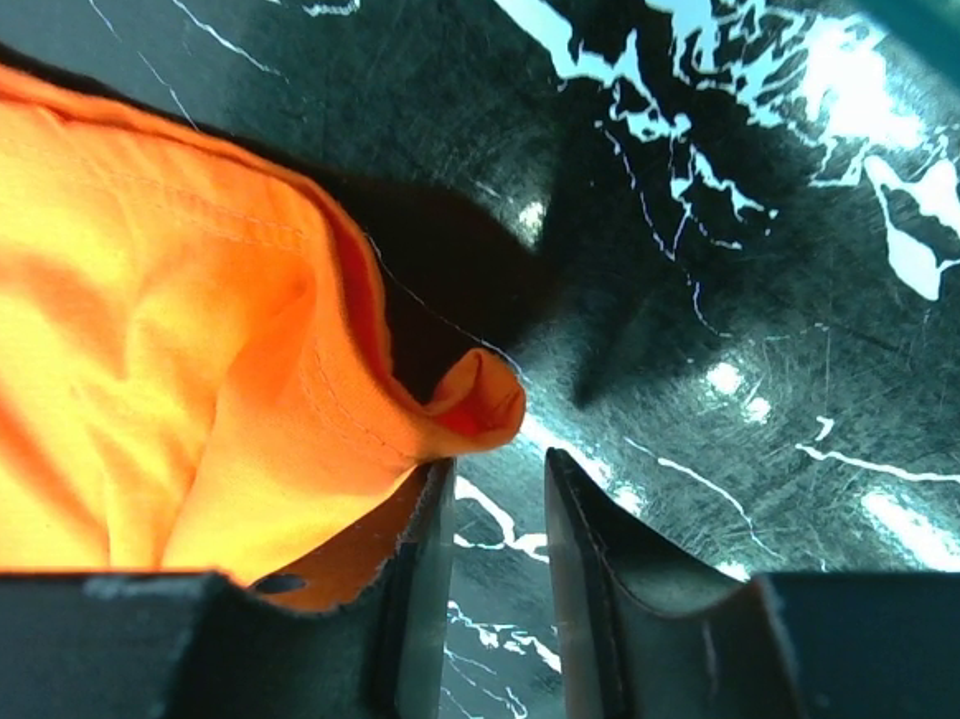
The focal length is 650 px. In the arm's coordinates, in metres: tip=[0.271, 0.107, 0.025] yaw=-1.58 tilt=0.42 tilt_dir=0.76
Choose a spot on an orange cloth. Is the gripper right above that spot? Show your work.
Orange cloth: pixel (190, 406)
Spot straight below the gripper: (520, 420)
Error right in the image ≈ -0.093 m
Error up in the image ≈ -0.006 m, after correcting for the viewing angle (in raw pixels, the point is above the landing spot)
Image right, in the arm's axes = (cos(yaw), sin(yaw)) = (cos(-1.58), sin(-1.58)) = (-0.009, -1.000)
Image up, in the arm's axes = (-sin(yaw), cos(yaw)) = (1.000, -0.009)
Move = error right × image right + error up × image up = -0.093 × (-0.009, -1.000) + (-0.006) × (1.000, -0.009) = (-0.005, 0.093) m
Target = tip + move = (0.271, 0.107) + (-0.005, 0.093) = (0.266, 0.200) m
Length of the move = √((-0.005)² + 0.093²) = 0.093 m
Lined up (within 0.02 m)? 0.093 ≥ 0.02, so no
